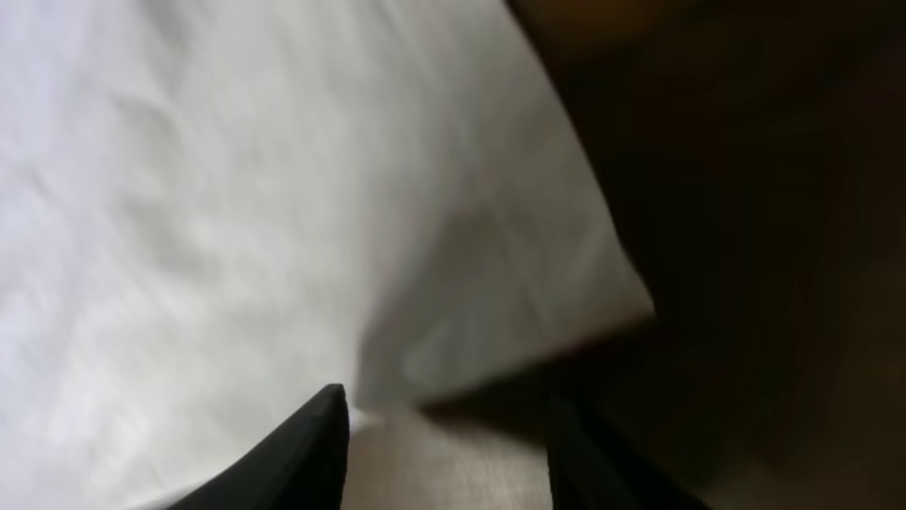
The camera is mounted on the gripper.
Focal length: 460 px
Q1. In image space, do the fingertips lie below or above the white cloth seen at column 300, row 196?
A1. below

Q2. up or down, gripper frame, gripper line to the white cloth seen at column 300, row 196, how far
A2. up 3.8 cm

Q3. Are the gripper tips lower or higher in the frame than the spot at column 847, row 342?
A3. lower

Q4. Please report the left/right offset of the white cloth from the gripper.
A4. left 3.5 cm

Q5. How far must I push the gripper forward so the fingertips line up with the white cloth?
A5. 3.3 cm

